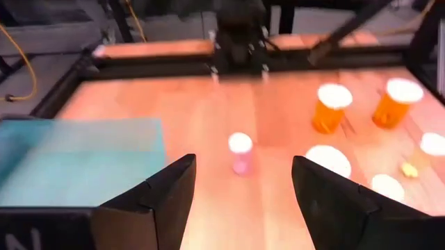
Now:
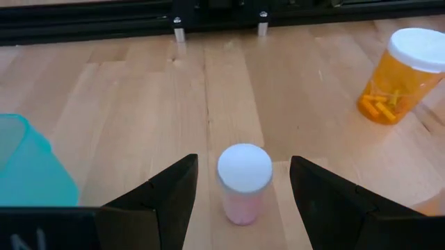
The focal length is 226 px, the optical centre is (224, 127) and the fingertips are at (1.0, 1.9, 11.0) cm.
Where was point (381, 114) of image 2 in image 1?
[322, 128]
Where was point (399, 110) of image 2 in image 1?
[332, 126]
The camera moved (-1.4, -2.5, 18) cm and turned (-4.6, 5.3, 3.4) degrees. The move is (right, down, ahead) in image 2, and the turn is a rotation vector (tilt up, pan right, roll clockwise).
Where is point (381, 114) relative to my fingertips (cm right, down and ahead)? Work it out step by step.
Match in image 1: (322, 128)
Lens distortion: small
Without the rotation = (322, 128) rotated by (4.6, -5.3, -3.4) degrees = (298, 105)
Shift in x = 298 − 381 = -83 px
Pixels from centre = 298 − 224 = 74 px
Depth = (focal length × move right − pixels from centre × move ahead) ÷ shift = (226 × (-1.4) − 74 × 18) ÷ (-83) = (-316.4 − 1332) ÷ (-83) = -1648.4 ÷ (-83) = 19.9 cm
Right of the camera ≈ 14.0 cm
Down from the camera ≈ -1.1 cm
From the fingertips = (right, down, depth) − fingertips = (14.0, -1.1, 19.9) − (1.0, 1.9, 11.0) = (13.0, -3.0, 8.9) cm
Would closing now pinch that exact spot? no
